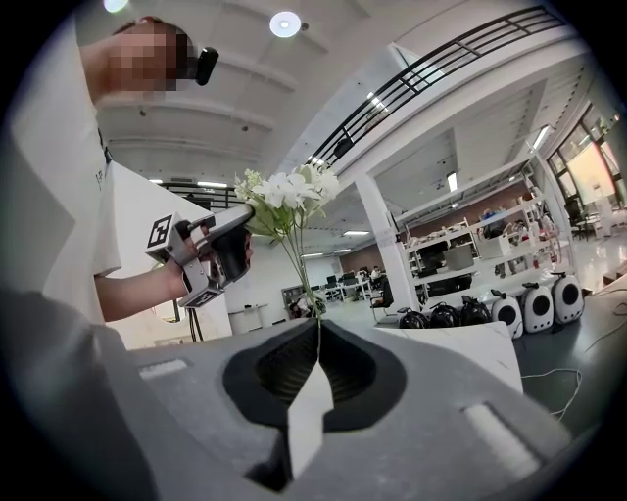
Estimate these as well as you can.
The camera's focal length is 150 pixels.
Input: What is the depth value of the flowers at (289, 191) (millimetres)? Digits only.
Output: 178
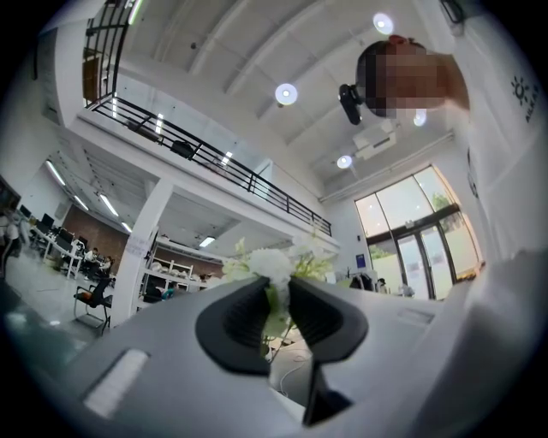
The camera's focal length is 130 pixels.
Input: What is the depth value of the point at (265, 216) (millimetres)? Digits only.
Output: 2658
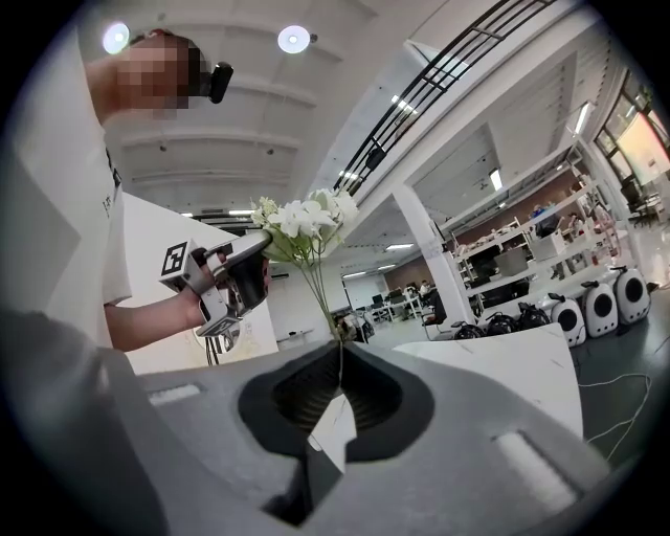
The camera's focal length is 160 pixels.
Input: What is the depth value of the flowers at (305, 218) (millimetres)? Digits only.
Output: 195
